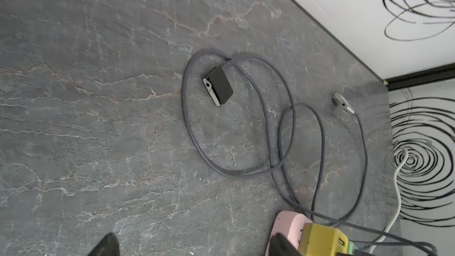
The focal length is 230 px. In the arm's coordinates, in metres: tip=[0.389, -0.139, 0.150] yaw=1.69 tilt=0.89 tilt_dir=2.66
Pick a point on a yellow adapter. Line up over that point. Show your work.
Yellow adapter: pixel (323, 241)
Going straight down, the gripper lands at: (104, 200)
Offset right in the image ~ 0.241 m
Offset up in the image ~ -0.055 m
Image right, in the arm's axes = (cos(yaw), sin(yaw)) = (cos(1.69), sin(1.69)) = (-0.119, 0.993)
Image up, in the arm's axes = (-sin(yaw), cos(yaw)) = (-0.993, -0.119)
Move = offset right * image right + offset up * image up = 0.241 * (-0.119, 0.993) + (-0.055) * (-0.993, -0.119) = (0.026, 0.246) m
New position = tip + move = (0.389, -0.139) + (0.026, 0.246) = (0.415, 0.107) m
Distance to move = sqrt(0.026**2 + 0.246**2) = 0.247 m
Already lined up (within 0.02 m)? 0.247 >= 0.02, so no
